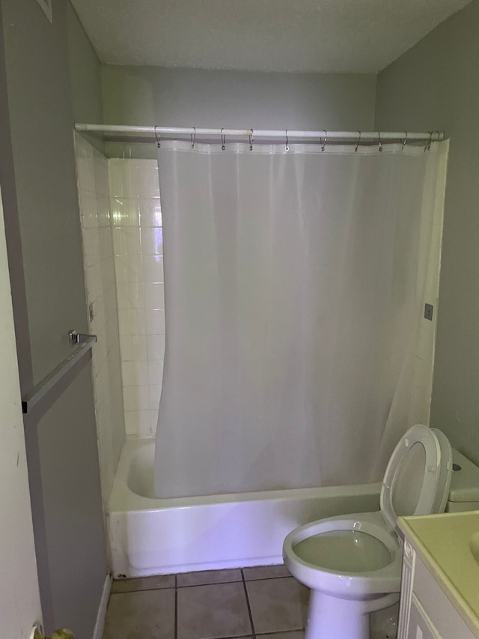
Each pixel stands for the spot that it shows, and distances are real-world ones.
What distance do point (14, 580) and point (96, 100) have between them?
6.96 ft

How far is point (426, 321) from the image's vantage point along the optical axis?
2.07 meters

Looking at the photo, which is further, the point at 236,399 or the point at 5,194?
the point at 236,399

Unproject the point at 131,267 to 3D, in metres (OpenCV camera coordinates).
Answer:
(-0.60, -0.29, 2.54)

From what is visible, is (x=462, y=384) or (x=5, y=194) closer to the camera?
(x=5, y=194)

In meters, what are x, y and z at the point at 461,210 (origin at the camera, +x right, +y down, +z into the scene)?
(0.88, -0.43, 1.83)

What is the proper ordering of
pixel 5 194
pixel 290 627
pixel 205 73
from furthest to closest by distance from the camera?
pixel 205 73 > pixel 290 627 > pixel 5 194

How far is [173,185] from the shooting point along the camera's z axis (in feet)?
5.93

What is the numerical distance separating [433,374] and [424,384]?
7 centimetres

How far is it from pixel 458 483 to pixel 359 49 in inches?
75.5

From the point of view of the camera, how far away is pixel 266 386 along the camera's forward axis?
6.75 ft

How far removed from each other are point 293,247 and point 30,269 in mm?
1086

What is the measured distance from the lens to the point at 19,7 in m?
1.15

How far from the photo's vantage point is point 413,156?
6.28ft

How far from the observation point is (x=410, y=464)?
178 cm

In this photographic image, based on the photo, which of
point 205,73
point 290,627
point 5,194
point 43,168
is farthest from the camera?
point 205,73

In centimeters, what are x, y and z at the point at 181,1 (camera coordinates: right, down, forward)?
(-21, -117, 169)

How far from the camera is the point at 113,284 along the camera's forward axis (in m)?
2.47

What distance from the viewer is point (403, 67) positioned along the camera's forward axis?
7.28 feet

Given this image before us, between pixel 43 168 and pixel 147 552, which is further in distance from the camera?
pixel 147 552

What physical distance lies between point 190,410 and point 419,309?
3.63 feet

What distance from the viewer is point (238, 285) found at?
1.93 metres

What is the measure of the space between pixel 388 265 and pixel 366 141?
2.81ft
